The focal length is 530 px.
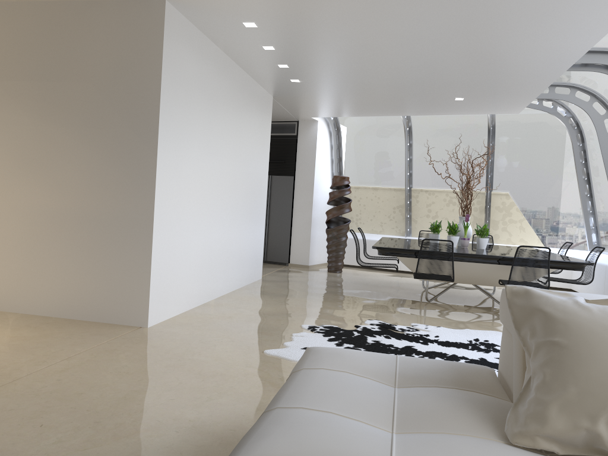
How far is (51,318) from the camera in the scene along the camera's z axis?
483 cm

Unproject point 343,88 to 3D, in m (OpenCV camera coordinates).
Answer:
(0.56, -1.98, 7.50)

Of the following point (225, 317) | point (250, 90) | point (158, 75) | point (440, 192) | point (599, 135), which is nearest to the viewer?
point (158, 75)

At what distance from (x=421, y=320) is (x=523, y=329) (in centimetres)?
412

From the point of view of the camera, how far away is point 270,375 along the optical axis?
141 inches

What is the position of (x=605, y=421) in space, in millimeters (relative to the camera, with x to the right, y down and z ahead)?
(850, 545, 1486)

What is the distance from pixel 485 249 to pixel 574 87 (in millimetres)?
2865

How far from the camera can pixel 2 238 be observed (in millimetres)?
4970

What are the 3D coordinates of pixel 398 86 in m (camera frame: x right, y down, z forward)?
(1.29, -1.93, 7.20)

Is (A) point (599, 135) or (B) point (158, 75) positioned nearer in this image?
(B) point (158, 75)

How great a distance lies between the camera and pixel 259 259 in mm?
8261

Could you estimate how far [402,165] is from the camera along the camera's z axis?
10.7m

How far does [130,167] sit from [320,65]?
2.82 metres

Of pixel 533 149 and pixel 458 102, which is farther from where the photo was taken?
pixel 533 149

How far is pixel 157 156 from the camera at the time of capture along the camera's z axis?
466 cm

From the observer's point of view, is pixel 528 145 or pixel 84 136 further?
pixel 528 145

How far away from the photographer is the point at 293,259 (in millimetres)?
10526

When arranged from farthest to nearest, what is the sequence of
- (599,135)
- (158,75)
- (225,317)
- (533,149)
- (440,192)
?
(440,192)
(533,149)
(599,135)
(225,317)
(158,75)

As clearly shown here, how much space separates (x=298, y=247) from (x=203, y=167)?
4.95 metres

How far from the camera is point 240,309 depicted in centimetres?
581

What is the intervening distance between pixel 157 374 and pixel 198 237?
244cm

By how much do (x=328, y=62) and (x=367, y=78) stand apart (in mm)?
846

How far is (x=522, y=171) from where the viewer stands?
978 cm
